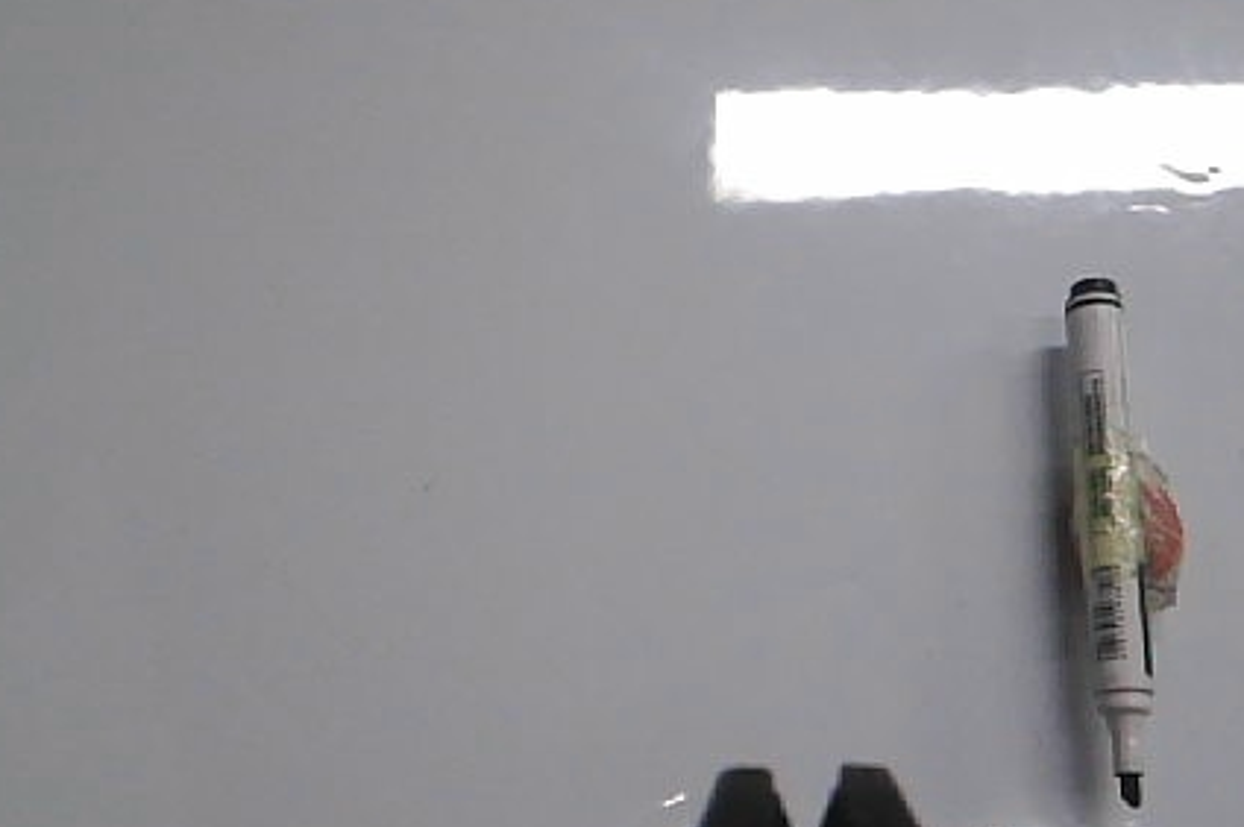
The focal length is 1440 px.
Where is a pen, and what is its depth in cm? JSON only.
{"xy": [1107, 497], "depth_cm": 36.5}
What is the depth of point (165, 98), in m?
0.402
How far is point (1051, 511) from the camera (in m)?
0.386
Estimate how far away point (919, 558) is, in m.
0.377
